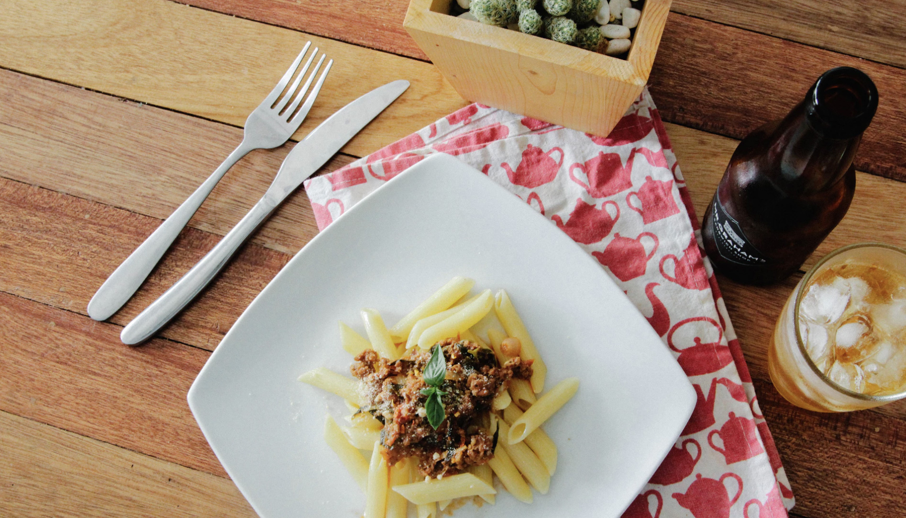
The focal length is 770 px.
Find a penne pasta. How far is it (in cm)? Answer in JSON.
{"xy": [444, 488], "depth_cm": 37.6}
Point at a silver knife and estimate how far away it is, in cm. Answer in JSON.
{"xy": [266, 205], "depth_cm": 44.4}
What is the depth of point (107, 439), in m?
0.44
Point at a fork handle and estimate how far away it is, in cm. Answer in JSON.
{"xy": [155, 247], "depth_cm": 44.6}
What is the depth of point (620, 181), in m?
0.43
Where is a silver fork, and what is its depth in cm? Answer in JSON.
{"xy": [256, 137], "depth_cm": 45.6}
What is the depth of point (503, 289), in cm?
41.3
